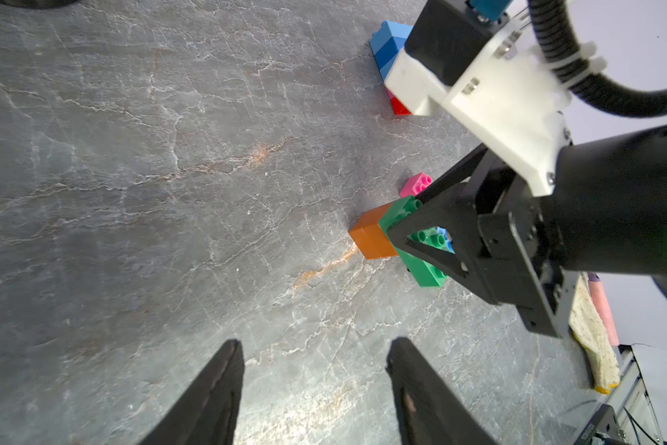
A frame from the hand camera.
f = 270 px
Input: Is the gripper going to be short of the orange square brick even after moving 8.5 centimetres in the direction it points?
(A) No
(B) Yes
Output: (B) Yes
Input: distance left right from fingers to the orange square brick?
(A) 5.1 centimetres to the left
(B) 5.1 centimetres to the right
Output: (B) 5.1 centimetres to the right
